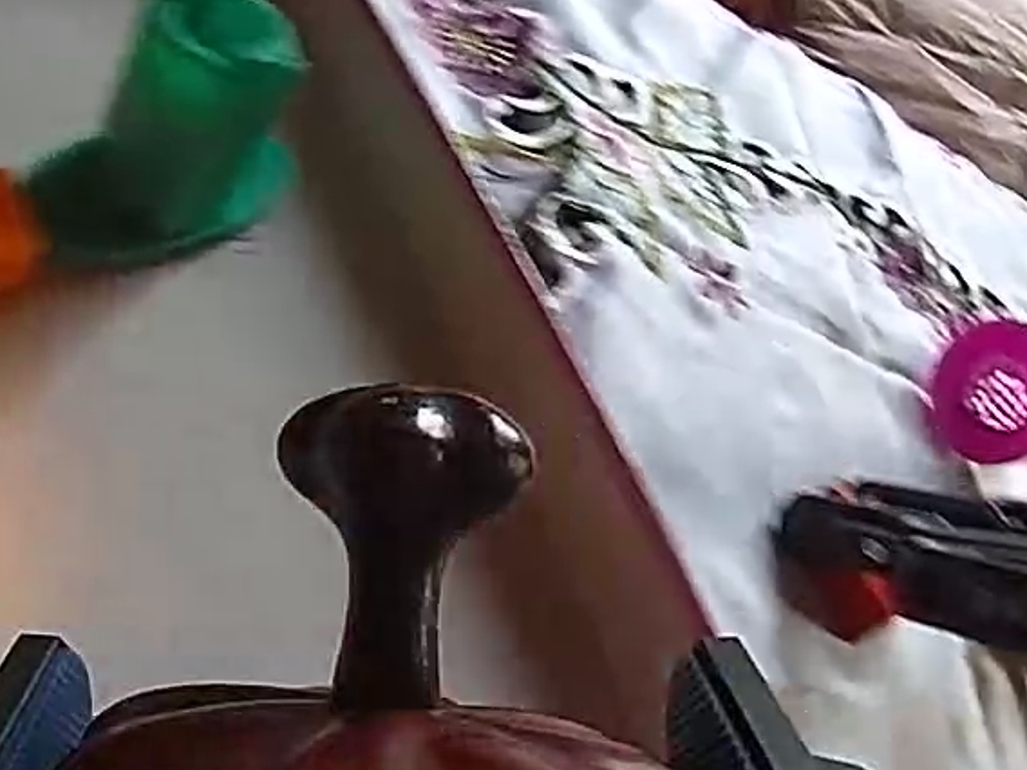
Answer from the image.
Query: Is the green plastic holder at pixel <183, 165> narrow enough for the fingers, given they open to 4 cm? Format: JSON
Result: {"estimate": false}
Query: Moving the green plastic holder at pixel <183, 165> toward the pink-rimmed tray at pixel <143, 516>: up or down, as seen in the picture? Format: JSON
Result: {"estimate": "down"}
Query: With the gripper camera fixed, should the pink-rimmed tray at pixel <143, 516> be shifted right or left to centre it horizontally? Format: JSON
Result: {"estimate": "right"}
